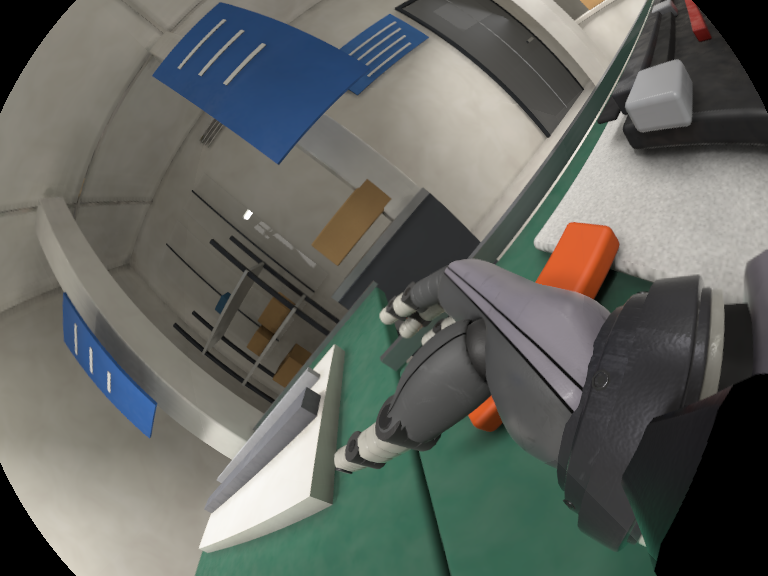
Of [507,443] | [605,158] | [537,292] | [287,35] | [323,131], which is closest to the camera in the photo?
[537,292]

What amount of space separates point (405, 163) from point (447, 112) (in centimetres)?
79.8

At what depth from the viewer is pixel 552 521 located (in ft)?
0.253

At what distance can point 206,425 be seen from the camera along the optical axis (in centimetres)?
100.2

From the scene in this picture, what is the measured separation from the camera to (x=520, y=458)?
12.9cm

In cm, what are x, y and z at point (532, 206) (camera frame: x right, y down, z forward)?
(21.6, -11.9, 31.4)

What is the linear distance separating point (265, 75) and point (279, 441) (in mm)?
1153

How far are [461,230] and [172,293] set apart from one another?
3.370m

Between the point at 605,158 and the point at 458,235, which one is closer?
the point at 605,158

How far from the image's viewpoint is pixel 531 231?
0.294 m

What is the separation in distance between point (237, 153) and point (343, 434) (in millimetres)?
2878

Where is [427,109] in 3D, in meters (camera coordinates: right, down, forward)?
(0.463, -1.900, 2.218)

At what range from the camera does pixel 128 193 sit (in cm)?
165.9

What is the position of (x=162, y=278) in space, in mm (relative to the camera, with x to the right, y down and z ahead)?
(-2862, -123, 2408)

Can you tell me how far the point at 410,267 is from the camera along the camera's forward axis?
1222mm

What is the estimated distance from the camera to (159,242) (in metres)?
2.288

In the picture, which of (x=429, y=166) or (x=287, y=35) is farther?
(x=429, y=166)

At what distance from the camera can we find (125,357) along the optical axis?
2.827 feet

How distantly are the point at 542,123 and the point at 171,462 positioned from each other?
520.4 cm

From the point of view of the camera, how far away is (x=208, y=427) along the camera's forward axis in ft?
3.300

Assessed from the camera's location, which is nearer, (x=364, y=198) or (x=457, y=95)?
(x=364, y=198)

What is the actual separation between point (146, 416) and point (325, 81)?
1680 mm

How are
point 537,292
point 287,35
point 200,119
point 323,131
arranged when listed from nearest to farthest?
point 537,292 < point 287,35 < point 323,131 < point 200,119
